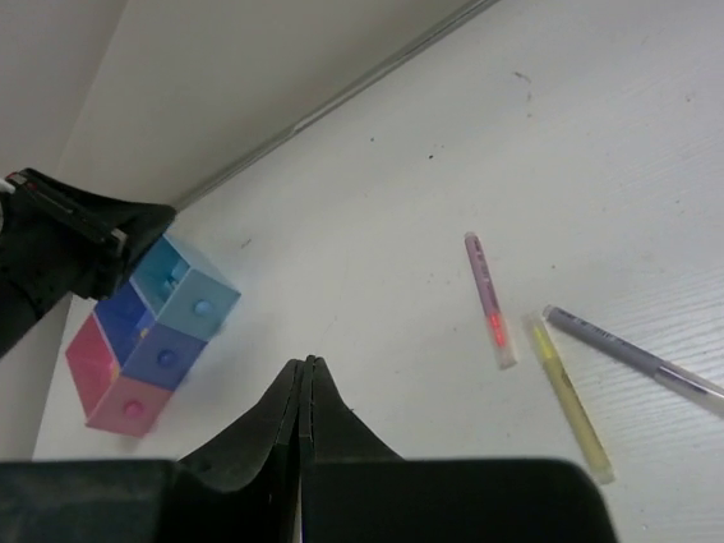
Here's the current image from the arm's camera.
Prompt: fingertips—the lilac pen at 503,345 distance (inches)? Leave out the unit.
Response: 10.1

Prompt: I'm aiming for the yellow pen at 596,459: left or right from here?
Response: right

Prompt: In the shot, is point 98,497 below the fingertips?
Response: yes

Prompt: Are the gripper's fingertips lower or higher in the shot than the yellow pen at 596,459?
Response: higher

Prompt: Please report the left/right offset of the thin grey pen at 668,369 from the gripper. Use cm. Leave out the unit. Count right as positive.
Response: 20.9

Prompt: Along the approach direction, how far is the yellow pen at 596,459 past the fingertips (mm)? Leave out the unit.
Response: 40

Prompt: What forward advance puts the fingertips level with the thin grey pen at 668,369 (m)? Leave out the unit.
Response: 0.079

